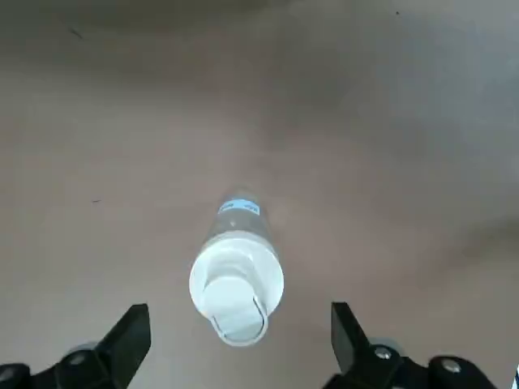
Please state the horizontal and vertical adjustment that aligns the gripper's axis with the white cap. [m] Left 0.004 m and up 0.012 m
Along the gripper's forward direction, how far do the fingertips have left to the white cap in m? Around 0.013 m
